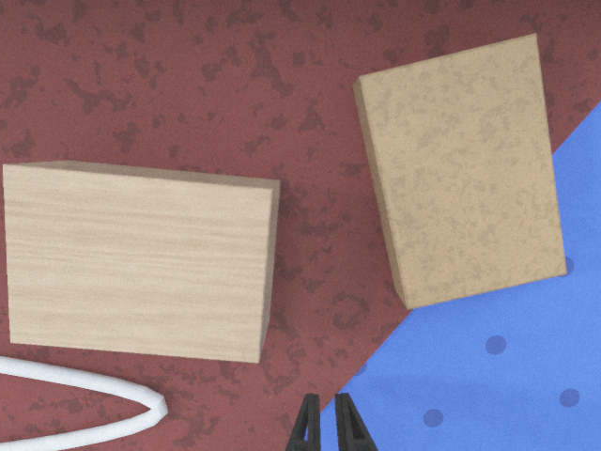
The camera sees the spot at pixel (578, 254) at a depth of 14.7 cm.
The camera is separated from the block at (139, 258) by 11.7 cm.
Straight-line distance, the block at (139, 258) to the box at (463, 172): 9.5 cm.
Ranking the spot at pixel (572, 343) and the spot at pixel (587, 60) by depth, the farther comes out as the spot at pixel (572, 343).
The spot at pixel (155, 37) and the spot at pixel (292, 193) are 6.6 cm apart.
The distance from the spot at pixel (578, 254) to the spot at pixel (598, 297) is 1.9 cm.
Taking depth into account, the spot at pixel (289, 43) and the spot at pixel (587, 60) are 9.7 cm apart.
From the look of it, the box at (463, 172) is 12.1 cm from the camera.
